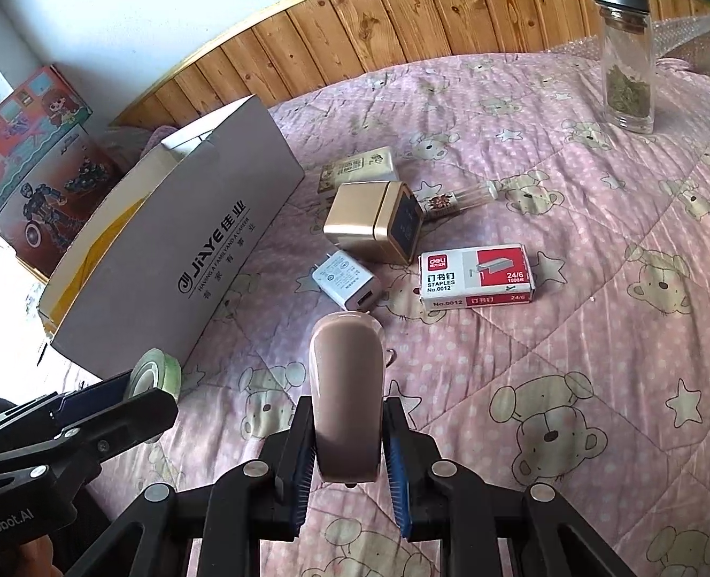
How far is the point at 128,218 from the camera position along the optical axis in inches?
15.07

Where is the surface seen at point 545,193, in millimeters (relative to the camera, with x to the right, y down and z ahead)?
(155, -81, 230)

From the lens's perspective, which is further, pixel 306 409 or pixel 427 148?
pixel 427 148

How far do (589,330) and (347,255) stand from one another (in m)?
0.171

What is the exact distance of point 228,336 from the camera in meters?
0.264

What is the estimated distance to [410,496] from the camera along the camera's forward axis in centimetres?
6.8

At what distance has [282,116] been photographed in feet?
1.944

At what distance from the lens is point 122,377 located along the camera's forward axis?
0.473 ft

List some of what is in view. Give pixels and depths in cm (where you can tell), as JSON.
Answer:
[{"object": "pink stapler", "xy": [345, 391], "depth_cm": 9.6}, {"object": "gold box", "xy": [370, 221], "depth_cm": 21.2}, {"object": "white charger", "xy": [345, 280], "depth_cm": 22.4}, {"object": "glass jar", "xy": [625, 70]}]

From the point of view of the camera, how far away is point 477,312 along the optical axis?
7.71 inches

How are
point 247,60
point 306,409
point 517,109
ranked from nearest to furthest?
1. point 306,409
2. point 517,109
3. point 247,60

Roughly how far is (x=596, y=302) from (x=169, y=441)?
32.9cm

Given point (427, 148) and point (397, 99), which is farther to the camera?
point (397, 99)

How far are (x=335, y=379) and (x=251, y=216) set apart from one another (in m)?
0.264

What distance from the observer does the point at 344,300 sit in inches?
8.51

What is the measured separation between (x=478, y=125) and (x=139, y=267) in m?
0.364

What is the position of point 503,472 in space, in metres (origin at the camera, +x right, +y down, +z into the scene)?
(0.075, 0.089, 0.132)

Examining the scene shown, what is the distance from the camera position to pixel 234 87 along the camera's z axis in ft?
2.144
